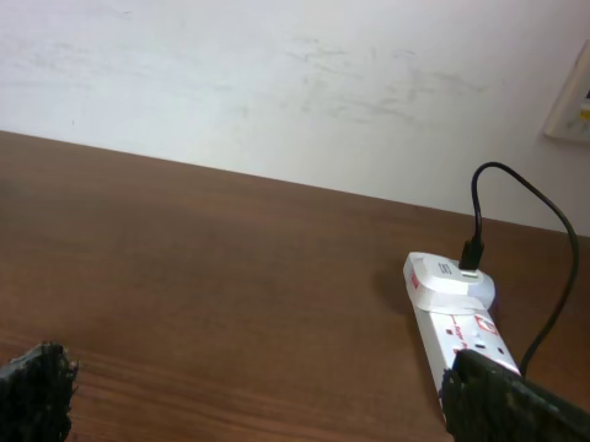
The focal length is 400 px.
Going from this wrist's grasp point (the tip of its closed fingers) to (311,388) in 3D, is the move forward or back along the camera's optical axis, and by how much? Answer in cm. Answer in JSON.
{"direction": "forward", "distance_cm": 20.2}

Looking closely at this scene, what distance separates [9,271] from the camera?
336 mm

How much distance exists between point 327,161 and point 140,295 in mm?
371

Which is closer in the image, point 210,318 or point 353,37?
point 210,318

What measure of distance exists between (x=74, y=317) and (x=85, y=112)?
0.403 metres

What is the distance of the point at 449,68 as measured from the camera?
1.852ft

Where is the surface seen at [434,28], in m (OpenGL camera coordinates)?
(0.184, 0.256, -0.543)

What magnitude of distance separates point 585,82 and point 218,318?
586 millimetres

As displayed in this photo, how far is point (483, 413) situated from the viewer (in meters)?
0.084

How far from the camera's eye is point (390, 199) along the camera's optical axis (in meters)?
0.652

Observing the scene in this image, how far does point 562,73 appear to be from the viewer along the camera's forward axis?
0.571 metres

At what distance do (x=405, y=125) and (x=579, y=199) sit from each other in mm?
308

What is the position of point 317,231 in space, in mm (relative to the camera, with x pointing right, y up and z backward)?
(28, -13, -509)

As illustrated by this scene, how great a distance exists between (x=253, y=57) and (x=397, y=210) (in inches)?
12.09

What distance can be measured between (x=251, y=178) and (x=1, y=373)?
554mm

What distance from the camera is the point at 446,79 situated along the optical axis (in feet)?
1.873

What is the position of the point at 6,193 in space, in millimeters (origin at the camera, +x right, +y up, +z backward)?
(-344, 33, -446)

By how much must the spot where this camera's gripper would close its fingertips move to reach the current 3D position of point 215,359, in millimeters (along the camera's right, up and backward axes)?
(-53, -72, -207)

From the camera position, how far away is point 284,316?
0.360 m

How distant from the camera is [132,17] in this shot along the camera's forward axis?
1.743 feet

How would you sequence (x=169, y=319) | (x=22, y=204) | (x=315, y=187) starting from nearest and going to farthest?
(x=169, y=319) < (x=22, y=204) < (x=315, y=187)

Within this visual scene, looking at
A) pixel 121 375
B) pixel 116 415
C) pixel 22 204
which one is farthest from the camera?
pixel 22 204

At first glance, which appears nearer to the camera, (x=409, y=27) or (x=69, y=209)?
(x=69, y=209)

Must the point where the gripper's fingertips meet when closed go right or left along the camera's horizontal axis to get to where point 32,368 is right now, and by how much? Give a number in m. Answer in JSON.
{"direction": "left", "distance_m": 0.045}

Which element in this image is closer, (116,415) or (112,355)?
(116,415)

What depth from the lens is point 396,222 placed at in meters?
0.575

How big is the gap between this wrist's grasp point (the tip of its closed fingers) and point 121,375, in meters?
0.223
